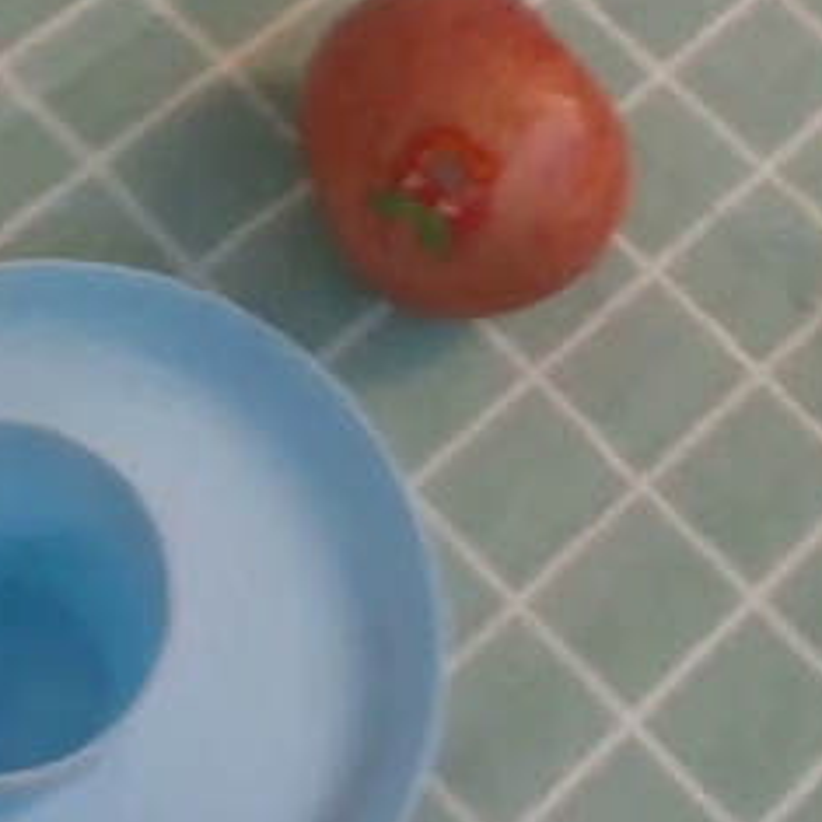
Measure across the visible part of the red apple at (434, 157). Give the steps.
True size ≈ 7.8 cm
Edge pixels: (324, 212), (593, 78)
Size in the image = √((593 − 324)² + (212 − 78)²) = 301 px
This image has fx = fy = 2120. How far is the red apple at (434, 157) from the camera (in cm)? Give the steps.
Depth = focal length × true size ÷ size in the image = 2120 × 7.8 ÷ 301 = 54.9 cm
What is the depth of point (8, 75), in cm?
58.5
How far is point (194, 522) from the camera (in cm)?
53.7
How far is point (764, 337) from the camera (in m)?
0.582
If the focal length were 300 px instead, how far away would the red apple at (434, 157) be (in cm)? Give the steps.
Depth = focal length × true size ÷ size in the image = 300 × 7.8 ÷ 301 = 7.8 cm
